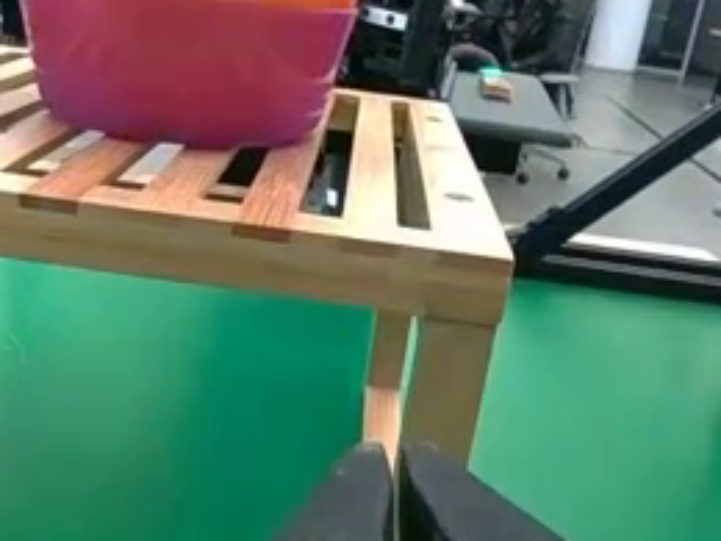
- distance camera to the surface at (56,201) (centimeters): 22
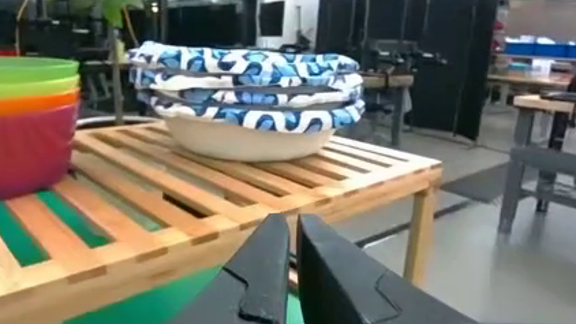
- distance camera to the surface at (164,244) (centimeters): 21
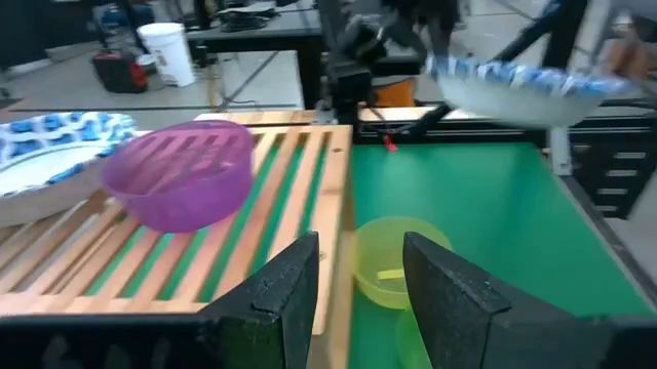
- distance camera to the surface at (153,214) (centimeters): 23
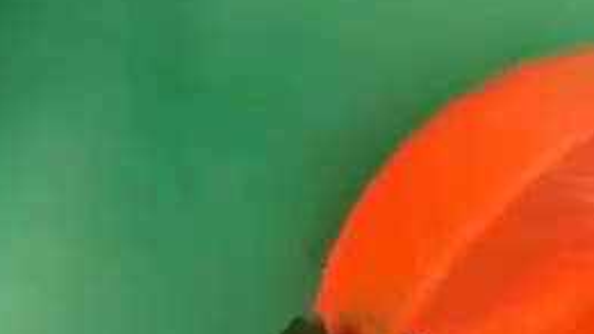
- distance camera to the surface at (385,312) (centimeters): 10
